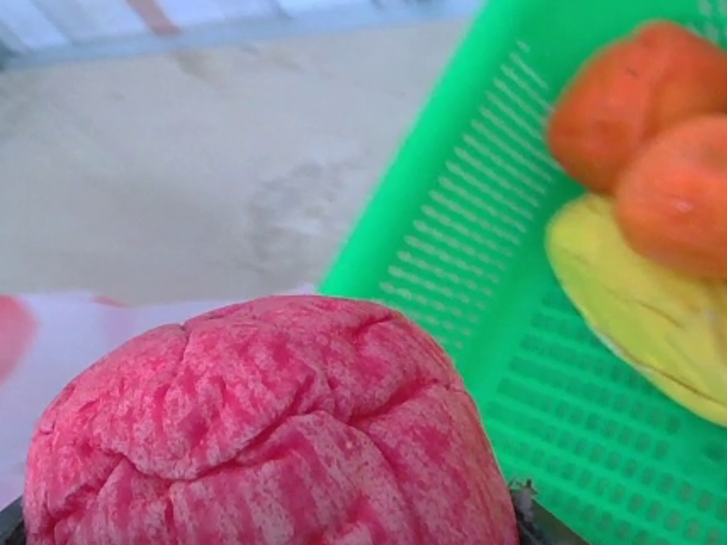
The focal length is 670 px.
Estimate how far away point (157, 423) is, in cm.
7.5
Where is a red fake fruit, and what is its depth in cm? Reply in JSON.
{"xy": [274, 489], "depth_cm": 6.8}
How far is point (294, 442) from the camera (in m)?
0.07
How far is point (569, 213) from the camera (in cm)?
28.9
